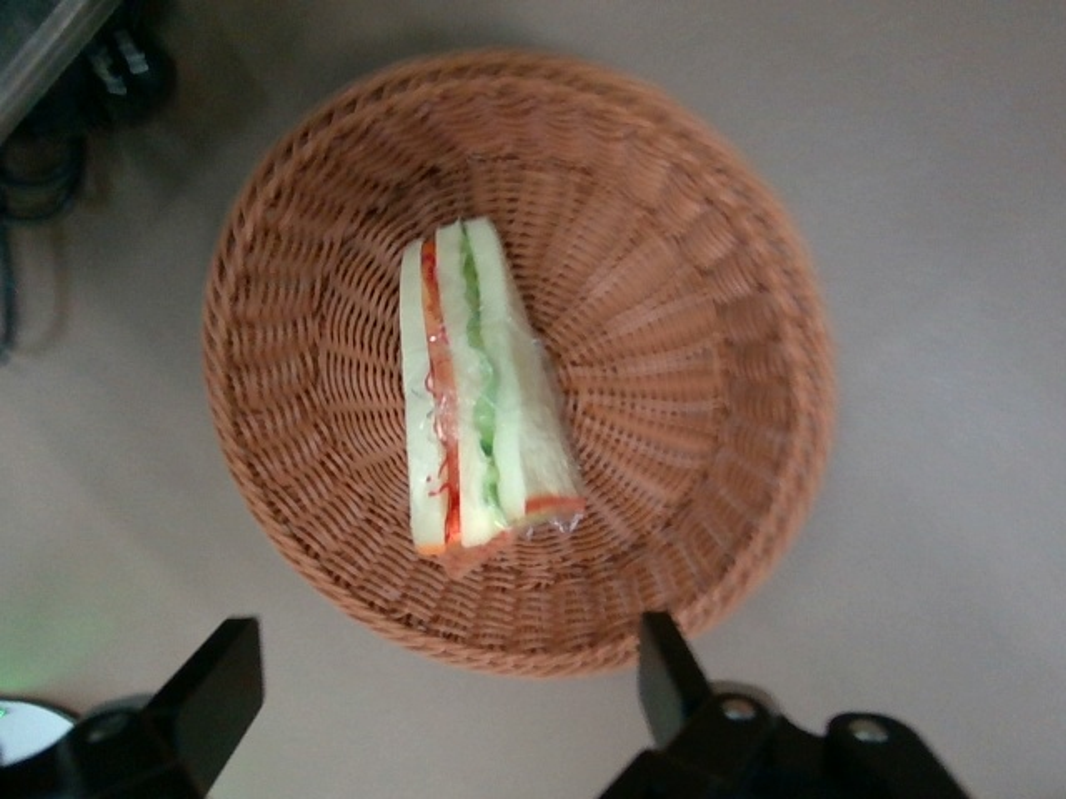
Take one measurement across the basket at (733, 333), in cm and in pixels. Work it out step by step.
Actual size ≈ 29.1 cm
Opposite edges: (237, 482), (797, 242)
Size in pixels = √((797 − 237)² + (482 − 242)²) = 609 px
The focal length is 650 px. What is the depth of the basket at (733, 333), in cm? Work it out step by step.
Distance from the camera = focal length × actual size / size in pixels = 650 × 29.1 / 609 = 31.1 cm
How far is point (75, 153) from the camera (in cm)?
34.4
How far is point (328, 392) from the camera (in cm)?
35.3
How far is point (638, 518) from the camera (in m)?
0.34
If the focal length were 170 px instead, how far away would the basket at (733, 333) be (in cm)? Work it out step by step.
Distance from the camera = focal length × actual size / size in pixels = 170 × 29.1 / 609 = 8.1 cm
